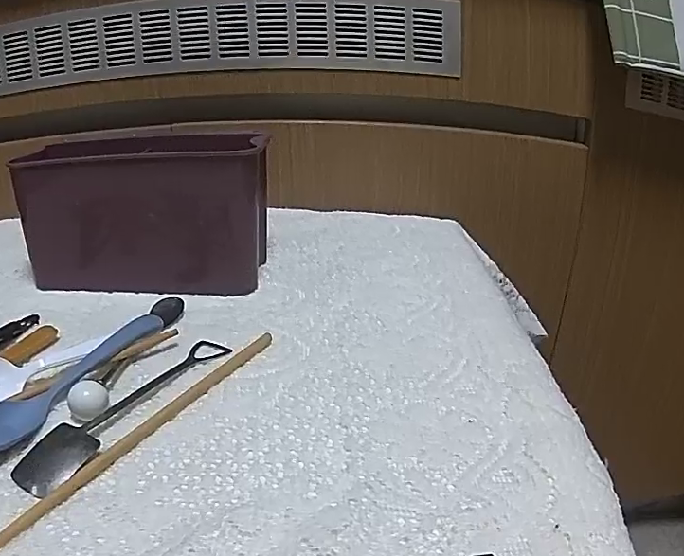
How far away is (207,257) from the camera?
1.307 feet

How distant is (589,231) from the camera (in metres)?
0.623

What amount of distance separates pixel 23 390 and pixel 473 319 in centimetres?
29.2

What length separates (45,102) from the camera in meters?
0.536

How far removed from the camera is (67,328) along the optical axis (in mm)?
359

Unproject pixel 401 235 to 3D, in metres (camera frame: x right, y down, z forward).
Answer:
(0.055, -0.040, 0.541)

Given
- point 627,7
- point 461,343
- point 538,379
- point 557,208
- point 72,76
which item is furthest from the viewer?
point 557,208

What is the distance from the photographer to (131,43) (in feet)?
1.715

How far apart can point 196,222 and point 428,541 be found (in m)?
0.260

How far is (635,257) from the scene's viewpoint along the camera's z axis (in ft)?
2.090

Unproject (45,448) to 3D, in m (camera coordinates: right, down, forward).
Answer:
(-0.140, 0.079, 0.243)

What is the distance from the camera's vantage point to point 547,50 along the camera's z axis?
54.8 centimetres

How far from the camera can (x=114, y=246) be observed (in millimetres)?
395

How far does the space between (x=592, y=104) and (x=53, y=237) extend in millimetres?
538

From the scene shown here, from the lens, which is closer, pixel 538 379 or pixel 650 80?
pixel 538 379

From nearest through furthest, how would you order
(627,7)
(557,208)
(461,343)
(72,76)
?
(461,343) < (627,7) < (72,76) < (557,208)

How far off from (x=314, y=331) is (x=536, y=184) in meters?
0.354

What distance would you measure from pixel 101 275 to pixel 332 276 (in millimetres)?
173

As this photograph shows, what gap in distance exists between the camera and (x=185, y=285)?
40.6cm

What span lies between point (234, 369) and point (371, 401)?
80 mm

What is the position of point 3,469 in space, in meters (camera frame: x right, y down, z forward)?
(-0.159, 0.088, 0.231)

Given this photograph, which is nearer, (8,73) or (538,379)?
(538,379)

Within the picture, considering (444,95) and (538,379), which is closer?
(538,379)
